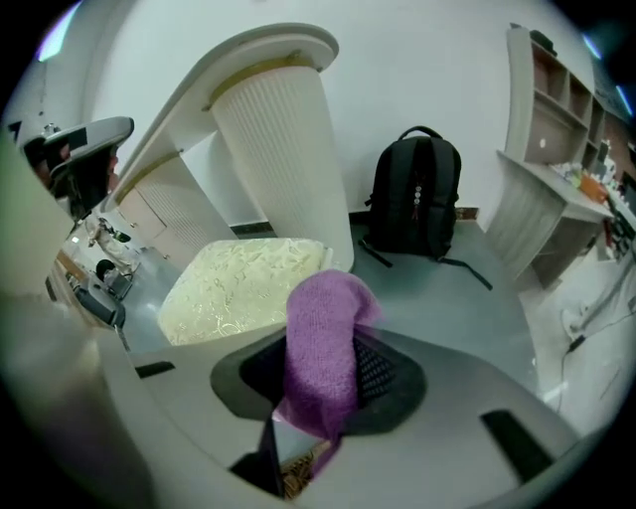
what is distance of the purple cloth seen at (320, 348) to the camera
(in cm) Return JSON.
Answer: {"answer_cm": 7.6}
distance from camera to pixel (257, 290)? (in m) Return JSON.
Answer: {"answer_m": 0.192}
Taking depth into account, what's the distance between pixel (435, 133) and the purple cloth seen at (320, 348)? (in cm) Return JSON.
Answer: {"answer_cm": 65.6}
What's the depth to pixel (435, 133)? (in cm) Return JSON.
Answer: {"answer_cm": 34.9}
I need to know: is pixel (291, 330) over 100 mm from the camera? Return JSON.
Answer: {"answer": false}
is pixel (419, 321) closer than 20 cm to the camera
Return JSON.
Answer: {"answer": false}
